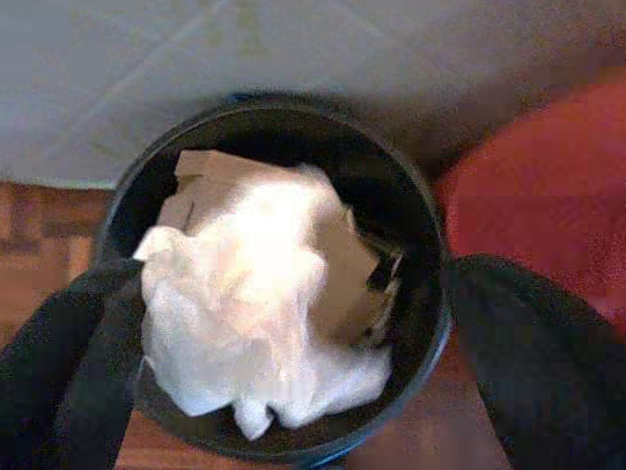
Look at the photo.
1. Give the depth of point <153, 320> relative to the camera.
Somewhere near 97 mm.
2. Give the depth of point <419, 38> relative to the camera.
Somewhere near 256 mm.
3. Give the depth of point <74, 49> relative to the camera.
Somewhere near 248 mm.
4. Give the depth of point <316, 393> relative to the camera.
Somewhere near 321 mm.
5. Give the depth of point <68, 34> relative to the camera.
Somewhere near 234 mm.
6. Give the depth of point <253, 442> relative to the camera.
Somewhere near 310 mm.
